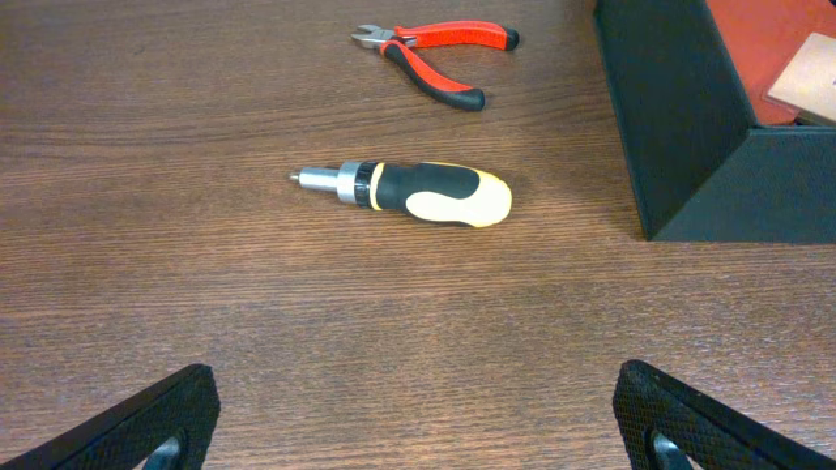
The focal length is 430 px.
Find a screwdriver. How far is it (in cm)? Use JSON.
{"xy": [439, 191], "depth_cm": 19.8}
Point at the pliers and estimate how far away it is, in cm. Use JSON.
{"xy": [483, 33], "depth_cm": 27.7}
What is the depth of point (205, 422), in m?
0.091
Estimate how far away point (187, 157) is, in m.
0.255
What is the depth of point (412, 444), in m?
0.174
